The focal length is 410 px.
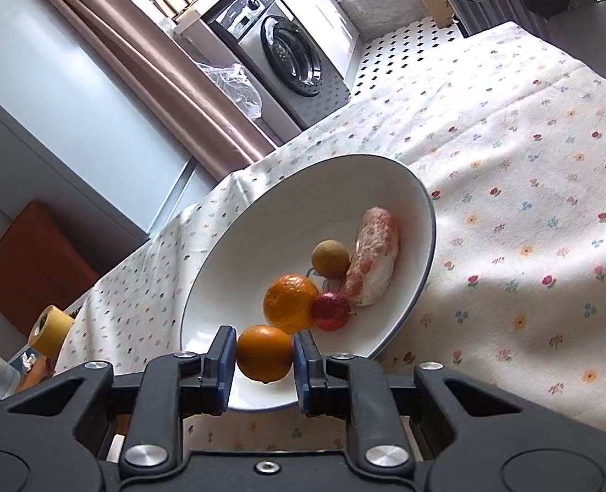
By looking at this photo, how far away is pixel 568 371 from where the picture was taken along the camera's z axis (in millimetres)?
159

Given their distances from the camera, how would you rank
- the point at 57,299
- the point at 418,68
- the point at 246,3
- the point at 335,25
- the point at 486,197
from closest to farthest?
the point at 486,197
the point at 418,68
the point at 57,299
the point at 246,3
the point at 335,25

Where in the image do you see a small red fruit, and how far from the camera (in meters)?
(331, 311), 0.249 meters

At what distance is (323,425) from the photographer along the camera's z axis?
223 millimetres

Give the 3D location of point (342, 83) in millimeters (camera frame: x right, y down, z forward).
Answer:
(224, -866, 2070)

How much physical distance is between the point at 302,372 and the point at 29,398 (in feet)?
0.22

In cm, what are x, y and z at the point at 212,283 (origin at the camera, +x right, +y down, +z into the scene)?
(-7.5, 3.2, 33.5)

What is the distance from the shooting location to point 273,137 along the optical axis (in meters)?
1.61

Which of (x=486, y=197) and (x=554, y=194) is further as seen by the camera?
(x=486, y=197)

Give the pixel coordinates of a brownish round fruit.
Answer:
(330, 257)

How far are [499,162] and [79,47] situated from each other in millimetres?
1165

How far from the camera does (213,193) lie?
52.5 cm

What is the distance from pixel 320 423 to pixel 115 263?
110.5 cm

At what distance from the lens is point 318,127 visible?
467 millimetres

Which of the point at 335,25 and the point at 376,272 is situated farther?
the point at 335,25

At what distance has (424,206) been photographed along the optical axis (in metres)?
0.24

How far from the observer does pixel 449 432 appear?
66 mm

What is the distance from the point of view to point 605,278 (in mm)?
165

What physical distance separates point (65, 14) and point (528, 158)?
1.23 metres

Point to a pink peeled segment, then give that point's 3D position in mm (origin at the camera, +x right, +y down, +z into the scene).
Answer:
[375,254], at (45, 5, 248)

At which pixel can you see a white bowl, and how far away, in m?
(366, 184), 0.298 m
